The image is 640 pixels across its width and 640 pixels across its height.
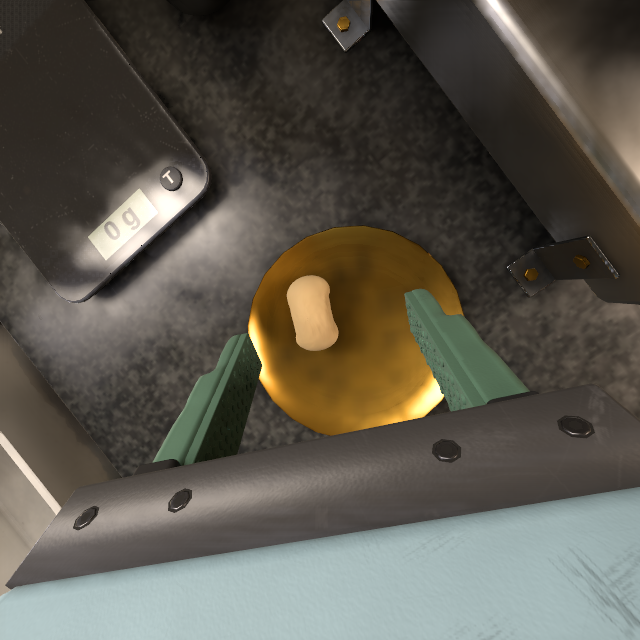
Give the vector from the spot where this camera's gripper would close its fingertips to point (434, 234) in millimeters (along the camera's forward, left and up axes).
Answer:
(95, -84, 71)

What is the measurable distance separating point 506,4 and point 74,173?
0.303m

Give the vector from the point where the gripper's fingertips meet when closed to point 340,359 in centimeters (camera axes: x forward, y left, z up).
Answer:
(11.2, -1.3, -2.7)

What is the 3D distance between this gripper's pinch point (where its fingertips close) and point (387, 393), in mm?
133

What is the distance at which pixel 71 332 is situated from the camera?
292mm

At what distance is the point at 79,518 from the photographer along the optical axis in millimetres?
64

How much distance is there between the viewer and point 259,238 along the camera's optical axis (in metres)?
0.264

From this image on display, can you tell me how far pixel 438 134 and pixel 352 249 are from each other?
105 mm

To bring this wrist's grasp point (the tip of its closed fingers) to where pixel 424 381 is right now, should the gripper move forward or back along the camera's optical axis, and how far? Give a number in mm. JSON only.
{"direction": "forward", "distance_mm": 105}

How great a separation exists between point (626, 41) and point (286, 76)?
0.668ft

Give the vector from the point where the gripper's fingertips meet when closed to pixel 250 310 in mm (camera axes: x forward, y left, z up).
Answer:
(106, 60, 13)

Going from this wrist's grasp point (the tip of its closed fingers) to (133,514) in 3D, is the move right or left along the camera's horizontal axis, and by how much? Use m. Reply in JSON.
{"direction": "left", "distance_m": 0.040}

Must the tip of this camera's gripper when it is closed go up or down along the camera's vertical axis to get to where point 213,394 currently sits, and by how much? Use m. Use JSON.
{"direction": "down", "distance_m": 0.021}

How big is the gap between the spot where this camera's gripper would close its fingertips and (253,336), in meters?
0.124

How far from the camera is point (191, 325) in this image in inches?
10.96

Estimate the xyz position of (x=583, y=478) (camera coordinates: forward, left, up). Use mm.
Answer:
(45, -37, -22)

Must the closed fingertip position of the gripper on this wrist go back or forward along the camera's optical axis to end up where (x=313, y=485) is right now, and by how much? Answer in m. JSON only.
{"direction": "back", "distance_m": 0.096}

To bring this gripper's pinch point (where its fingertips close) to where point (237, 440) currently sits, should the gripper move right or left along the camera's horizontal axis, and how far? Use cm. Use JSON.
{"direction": "left", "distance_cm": 3.4}

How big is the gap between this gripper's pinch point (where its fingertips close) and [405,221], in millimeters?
141

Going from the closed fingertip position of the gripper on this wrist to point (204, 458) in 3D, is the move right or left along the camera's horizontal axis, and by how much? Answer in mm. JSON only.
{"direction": "left", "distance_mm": 38}
